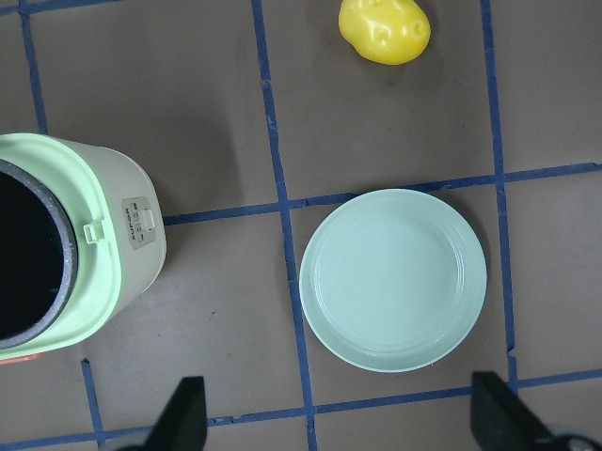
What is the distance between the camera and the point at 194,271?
486 mm

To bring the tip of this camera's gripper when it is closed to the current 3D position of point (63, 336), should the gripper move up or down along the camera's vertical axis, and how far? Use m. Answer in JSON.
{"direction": "down", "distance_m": 0.027}

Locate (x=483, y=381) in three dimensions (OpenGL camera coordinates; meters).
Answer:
(0.057, -0.051, -0.139)

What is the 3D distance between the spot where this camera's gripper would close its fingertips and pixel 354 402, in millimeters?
378

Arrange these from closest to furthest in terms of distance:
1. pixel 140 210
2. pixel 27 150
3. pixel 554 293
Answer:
pixel 27 150 < pixel 140 210 < pixel 554 293

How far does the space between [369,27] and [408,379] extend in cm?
38.3

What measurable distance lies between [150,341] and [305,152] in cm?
27.6

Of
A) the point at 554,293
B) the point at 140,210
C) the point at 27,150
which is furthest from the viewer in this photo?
the point at 554,293

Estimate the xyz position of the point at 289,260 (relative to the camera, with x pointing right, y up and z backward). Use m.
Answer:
(-0.019, -0.043, -0.486)

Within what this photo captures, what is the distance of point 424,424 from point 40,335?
0.413 m

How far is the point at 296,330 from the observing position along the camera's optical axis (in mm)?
495

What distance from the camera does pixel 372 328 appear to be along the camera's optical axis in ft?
1.598

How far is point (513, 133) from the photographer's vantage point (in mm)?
472

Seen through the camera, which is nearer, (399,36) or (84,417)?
(399,36)

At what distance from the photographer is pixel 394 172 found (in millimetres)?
476

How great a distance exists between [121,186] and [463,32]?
0.376 metres

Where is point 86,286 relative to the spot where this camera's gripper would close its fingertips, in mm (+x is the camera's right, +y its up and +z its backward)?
(-177, 12, -168)

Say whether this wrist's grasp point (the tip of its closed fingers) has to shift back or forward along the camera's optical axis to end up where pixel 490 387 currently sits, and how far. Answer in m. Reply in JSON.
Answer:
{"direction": "back", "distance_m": 0.026}

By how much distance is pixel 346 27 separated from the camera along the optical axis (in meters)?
0.428

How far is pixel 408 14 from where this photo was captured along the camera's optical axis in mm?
415

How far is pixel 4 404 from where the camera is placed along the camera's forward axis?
19.67 inches

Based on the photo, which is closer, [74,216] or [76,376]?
[74,216]

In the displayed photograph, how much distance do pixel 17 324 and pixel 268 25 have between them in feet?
1.188

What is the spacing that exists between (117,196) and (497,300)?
0.410 meters

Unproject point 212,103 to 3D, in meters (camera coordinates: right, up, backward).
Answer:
(-0.101, 0.127, -0.465)

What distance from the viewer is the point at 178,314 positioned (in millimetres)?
491

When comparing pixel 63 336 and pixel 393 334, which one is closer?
pixel 63 336
